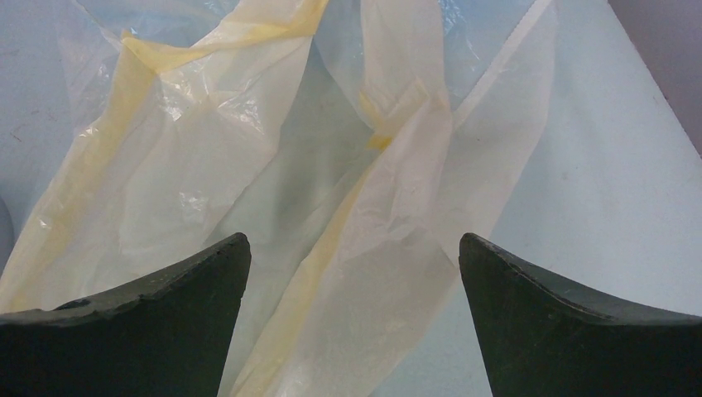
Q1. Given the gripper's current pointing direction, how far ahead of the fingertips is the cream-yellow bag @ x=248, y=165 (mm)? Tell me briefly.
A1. 79 mm forward.

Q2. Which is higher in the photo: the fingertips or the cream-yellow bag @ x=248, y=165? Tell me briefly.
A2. In the photo, the cream-yellow bag @ x=248, y=165 appears higher than the fingertips.

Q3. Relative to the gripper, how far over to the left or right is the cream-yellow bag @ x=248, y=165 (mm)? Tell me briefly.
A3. Best guess: 65 mm left.

